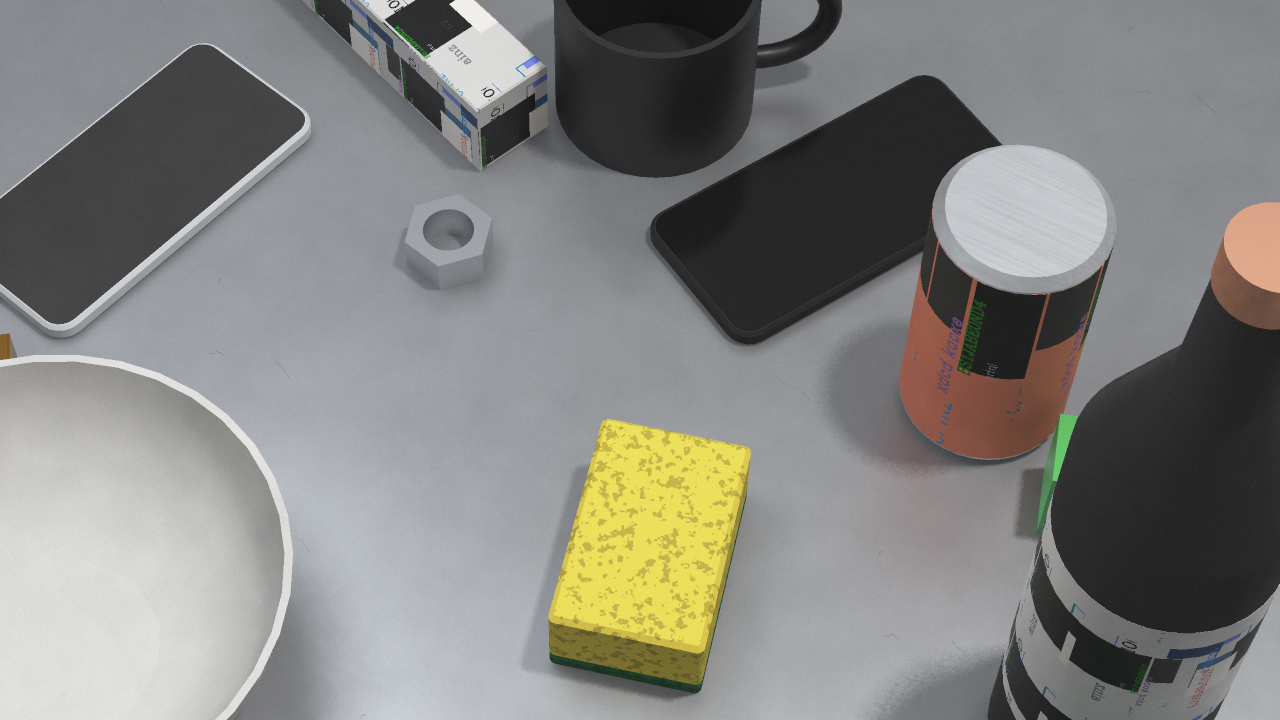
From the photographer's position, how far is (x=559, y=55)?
40.85 inches

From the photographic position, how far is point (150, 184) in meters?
1.04

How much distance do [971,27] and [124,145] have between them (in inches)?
14.52

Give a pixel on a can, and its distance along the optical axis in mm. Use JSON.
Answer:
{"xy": [1004, 299], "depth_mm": 893}

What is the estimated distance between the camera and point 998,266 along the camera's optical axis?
2.914ft

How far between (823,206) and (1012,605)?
7.54 inches

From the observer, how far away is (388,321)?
1.02 metres

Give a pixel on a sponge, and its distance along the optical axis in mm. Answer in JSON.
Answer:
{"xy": [649, 556], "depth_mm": 921}

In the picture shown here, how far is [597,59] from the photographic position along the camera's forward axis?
3.306 ft

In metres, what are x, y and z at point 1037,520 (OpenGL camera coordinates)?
(0.153, -0.062, -0.973)

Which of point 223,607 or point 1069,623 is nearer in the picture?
point 1069,623

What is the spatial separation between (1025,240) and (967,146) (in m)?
0.17

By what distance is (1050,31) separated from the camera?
1.11 metres

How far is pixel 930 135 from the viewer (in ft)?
3.49

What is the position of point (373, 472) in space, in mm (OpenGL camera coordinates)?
(-103, -44, -979)

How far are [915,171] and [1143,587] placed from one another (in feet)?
1.08

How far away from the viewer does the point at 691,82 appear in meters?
1.01

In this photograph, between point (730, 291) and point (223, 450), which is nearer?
point (223, 450)
